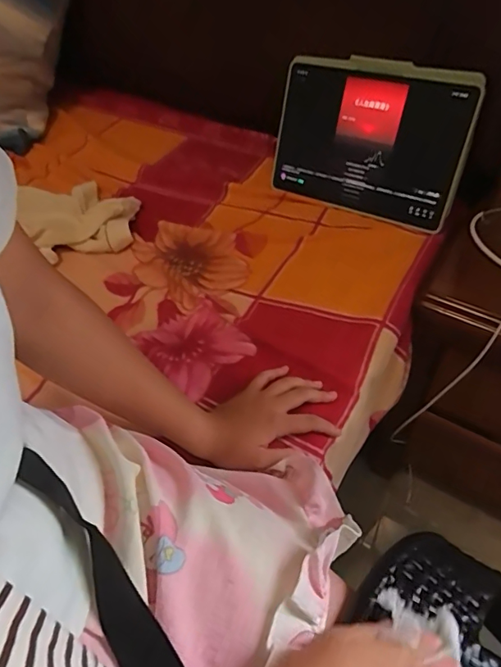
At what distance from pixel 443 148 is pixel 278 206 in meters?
0.250

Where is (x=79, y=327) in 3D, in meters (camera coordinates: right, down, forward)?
(-0.135, -0.005, 0.386)

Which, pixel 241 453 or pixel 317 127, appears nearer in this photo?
pixel 241 453

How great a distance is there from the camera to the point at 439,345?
2.095ft

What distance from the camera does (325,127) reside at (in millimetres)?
716

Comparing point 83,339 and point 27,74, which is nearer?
point 83,339

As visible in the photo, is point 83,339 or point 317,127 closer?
point 83,339

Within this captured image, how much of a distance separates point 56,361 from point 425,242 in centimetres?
49.6

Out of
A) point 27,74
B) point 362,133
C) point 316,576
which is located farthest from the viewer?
point 27,74

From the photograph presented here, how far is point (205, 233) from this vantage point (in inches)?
27.85

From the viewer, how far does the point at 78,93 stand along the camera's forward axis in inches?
40.82

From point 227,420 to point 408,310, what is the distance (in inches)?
11.83

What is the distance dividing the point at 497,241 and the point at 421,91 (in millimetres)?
220

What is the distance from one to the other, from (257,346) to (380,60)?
42.8 cm

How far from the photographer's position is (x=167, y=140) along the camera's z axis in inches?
36.37

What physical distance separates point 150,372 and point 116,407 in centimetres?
4.5

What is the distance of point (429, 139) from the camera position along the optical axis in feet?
2.076

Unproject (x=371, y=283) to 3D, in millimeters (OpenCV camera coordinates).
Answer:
(163, -67, 635)

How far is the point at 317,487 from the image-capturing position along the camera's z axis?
419 millimetres

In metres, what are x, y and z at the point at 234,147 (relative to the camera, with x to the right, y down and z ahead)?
(-0.028, -0.335, 0.862)

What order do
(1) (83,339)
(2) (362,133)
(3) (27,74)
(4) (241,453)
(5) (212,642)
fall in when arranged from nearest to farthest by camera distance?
1. (5) (212,642)
2. (1) (83,339)
3. (4) (241,453)
4. (2) (362,133)
5. (3) (27,74)

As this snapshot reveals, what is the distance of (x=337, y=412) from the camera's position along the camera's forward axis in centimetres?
50.5

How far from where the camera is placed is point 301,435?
486 mm
